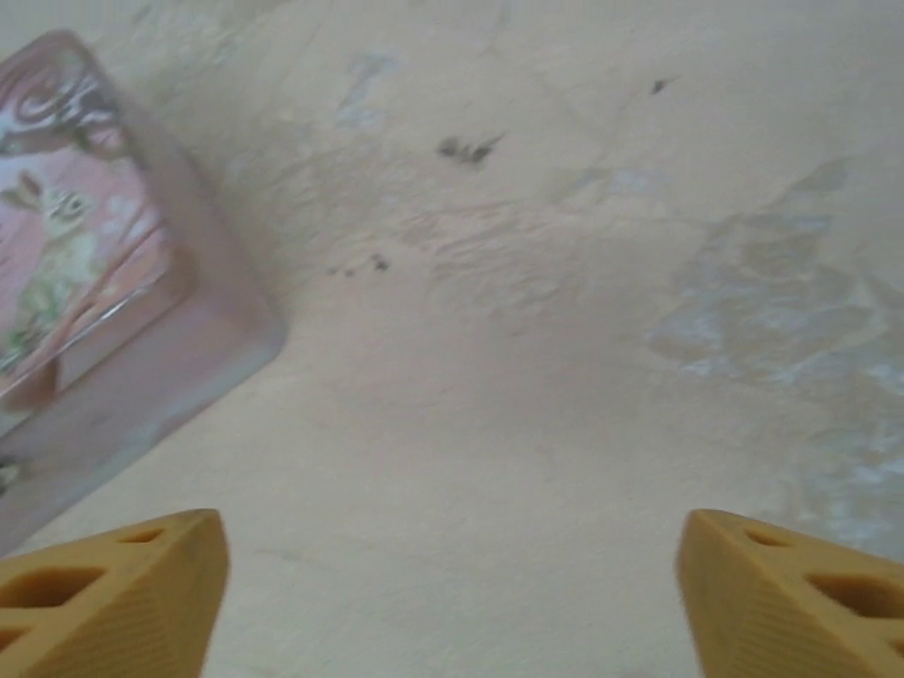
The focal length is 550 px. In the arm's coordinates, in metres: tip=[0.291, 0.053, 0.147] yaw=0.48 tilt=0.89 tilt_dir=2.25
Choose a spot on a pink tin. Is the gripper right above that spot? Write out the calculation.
Pink tin: pixel (136, 311)
Where the gripper would land: (542, 562)
Offset right in the picture: about -0.131 m
Offset up in the picture: about 0.083 m
Picture right, in the arm's axes = (cos(yaw), sin(yaw)) = (cos(0.48), sin(0.48)) = (0.887, 0.462)
Picture up, in the arm's axes = (-sin(yaw), cos(yaw)) = (-0.462, 0.887)
Move = offset right * picture right + offset up * picture up = -0.131 * (0.887, 0.462) + 0.083 * (-0.462, 0.887) = (-0.155, 0.013) m
New position = tip + move = (0.291, 0.053) + (-0.155, 0.013) = (0.136, 0.066) m
Length of the move = sqrt((-0.155)^2 + 0.013^2) = 0.156 m
Lined up (within 0.02 m)? 0.156 >= 0.02, so no
